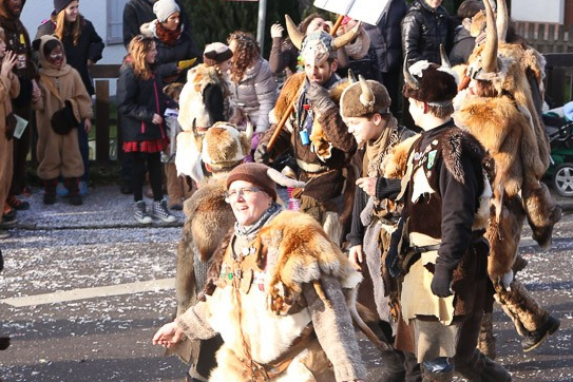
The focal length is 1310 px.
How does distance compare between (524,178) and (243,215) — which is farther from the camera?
(524,178)

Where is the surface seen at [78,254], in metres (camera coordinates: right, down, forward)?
(-1.69, 0.52, 10.64)

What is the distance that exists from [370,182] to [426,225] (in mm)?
538

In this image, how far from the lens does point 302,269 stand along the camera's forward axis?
5385 mm

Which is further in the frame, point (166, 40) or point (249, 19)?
point (249, 19)

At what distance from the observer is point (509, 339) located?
8.61 m

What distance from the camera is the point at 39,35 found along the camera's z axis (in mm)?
12491

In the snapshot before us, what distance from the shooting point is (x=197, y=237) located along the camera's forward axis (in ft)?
21.9

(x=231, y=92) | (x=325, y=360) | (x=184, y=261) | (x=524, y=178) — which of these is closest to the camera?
(x=325, y=360)

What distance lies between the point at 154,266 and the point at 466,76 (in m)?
3.24

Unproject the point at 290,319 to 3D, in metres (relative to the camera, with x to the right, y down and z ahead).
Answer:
(0.02, 0.54, 5.51)

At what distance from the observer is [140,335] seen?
28.4 ft

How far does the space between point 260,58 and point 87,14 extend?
41.4ft

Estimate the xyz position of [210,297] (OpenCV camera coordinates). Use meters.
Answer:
(-0.34, 0.48, 5.91)

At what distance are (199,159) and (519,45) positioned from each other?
266 centimetres

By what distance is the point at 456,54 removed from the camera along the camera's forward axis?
477 inches

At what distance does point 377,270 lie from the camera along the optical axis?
7.19 metres

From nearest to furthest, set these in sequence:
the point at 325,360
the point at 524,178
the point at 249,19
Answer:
the point at 325,360
the point at 524,178
the point at 249,19

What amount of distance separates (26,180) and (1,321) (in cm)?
396

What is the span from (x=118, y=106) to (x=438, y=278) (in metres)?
5.71

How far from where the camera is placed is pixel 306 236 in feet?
17.9

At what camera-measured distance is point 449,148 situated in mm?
6476
